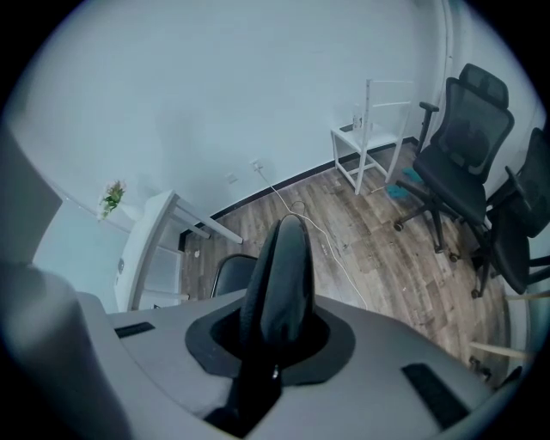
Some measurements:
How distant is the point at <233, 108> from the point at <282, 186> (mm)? Estimated: 843 mm.
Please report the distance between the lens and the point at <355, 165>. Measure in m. Approximately 1.164 m.
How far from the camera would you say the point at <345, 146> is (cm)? About 106.7 cm from the camera.
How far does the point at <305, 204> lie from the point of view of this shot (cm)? Estimated at 117.7 cm.
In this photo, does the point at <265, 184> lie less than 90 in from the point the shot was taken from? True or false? True.
